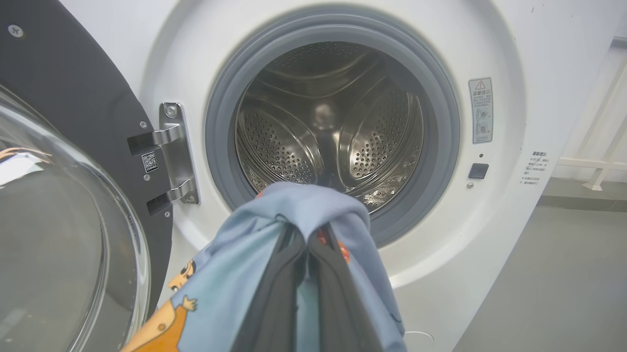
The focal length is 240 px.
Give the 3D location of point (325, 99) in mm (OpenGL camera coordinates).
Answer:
(31, 179, -605)

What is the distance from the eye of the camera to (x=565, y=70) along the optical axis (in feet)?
0.83

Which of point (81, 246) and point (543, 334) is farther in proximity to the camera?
point (543, 334)

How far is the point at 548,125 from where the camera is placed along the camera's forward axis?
0.919ft

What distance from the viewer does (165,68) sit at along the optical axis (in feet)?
0.88

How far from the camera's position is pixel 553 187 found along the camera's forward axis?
1.23 m

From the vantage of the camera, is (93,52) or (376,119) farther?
(376,119)

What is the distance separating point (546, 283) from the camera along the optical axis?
71.9cm

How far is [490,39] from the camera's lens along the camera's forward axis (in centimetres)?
25.4

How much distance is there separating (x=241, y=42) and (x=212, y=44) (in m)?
0.03

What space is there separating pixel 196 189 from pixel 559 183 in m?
1.82

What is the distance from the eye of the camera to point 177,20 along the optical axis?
243 mm

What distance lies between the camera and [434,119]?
0.30 meters

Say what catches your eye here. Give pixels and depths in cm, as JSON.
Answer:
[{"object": "washing machine door", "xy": [62, 122], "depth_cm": 16.9}]

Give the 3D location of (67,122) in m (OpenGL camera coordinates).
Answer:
(-0.185, 0.036, -0.172)

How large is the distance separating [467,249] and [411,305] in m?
0.14

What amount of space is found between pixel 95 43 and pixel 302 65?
1.402 ft

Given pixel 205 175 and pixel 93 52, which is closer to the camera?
pixel 93 52
